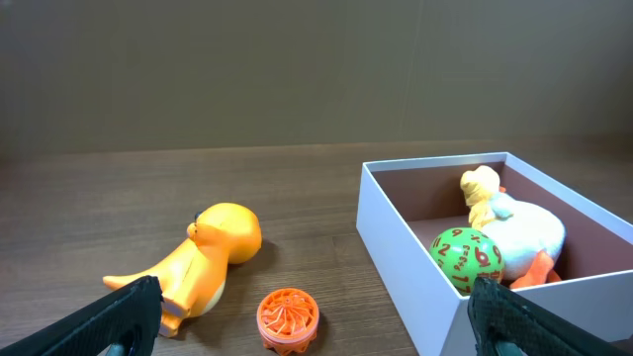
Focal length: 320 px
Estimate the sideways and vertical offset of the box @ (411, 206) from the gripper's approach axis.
119mm right; 137mm down
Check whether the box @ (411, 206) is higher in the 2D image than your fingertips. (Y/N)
Y
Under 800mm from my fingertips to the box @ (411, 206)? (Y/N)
Y
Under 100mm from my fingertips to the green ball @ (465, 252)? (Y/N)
N
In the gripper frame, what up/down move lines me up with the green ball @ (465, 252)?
109mm down
